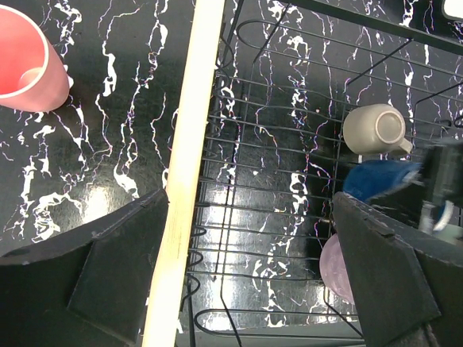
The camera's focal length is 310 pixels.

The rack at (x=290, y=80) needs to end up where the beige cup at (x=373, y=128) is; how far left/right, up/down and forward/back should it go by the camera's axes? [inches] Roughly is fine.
4 inches right; 3 inches down; 2 inches back
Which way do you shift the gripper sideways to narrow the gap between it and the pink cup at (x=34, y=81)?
left
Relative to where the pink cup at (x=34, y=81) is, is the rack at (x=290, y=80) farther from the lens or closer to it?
farther
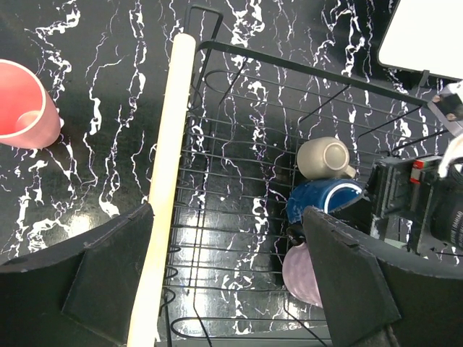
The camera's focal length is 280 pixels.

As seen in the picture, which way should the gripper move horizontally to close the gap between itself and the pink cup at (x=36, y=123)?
left
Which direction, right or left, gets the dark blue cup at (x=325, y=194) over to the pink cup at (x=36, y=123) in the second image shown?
left
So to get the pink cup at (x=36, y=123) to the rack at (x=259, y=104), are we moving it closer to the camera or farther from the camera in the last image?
farther
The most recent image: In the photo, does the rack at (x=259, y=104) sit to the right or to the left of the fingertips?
right
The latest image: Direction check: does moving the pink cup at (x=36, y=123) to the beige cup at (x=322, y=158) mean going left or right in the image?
right
